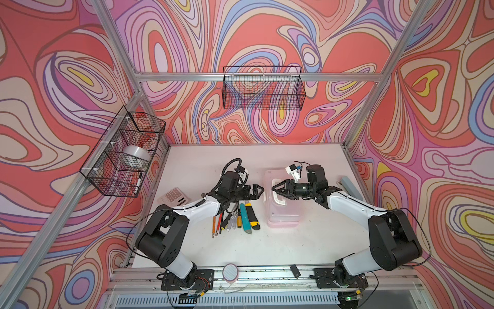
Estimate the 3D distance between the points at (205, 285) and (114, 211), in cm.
48.2
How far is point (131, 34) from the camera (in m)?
0.795
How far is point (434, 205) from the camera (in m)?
0.679
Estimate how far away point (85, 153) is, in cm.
65.0
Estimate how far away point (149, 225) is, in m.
0.471
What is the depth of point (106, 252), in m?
0.738
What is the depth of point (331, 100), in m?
1.058
